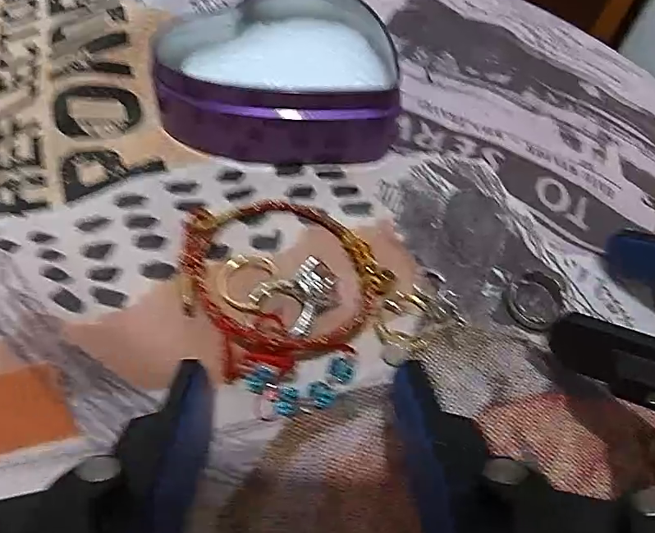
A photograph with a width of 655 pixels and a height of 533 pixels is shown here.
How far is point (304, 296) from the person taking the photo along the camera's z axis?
0.160 meters

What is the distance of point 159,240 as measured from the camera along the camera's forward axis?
163 millimetres

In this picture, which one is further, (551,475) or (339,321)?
(339,321)

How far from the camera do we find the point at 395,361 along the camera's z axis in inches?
6.01

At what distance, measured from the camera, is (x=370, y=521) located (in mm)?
119

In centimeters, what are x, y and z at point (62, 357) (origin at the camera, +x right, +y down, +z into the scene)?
(-7.0, 2.5, 11.9)

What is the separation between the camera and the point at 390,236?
176 mm

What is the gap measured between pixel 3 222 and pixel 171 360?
85 mm

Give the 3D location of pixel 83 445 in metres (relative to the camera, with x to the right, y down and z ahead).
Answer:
(-0.056, 0.042, 0.101)

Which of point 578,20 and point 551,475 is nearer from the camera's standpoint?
point 551,475

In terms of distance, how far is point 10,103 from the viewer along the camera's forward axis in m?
0.183

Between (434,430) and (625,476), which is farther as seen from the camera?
(625,476)

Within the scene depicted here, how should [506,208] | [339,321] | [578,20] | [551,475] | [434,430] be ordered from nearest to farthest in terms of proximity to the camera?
[434,430], [551,475], [339,321], [506,208], [578,20]

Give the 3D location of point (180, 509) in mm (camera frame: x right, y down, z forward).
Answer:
(-26, 44, 82)

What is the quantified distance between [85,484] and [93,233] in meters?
0.112

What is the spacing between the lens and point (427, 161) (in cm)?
19.6

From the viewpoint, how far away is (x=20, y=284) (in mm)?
136

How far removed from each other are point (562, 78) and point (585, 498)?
24.6 centimetres

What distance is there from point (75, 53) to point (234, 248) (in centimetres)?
12.9

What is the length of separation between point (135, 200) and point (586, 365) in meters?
0.161

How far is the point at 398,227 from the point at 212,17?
4.81 inches

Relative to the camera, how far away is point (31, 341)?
0.120 m

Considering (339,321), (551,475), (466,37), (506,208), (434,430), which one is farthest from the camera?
(466,37)
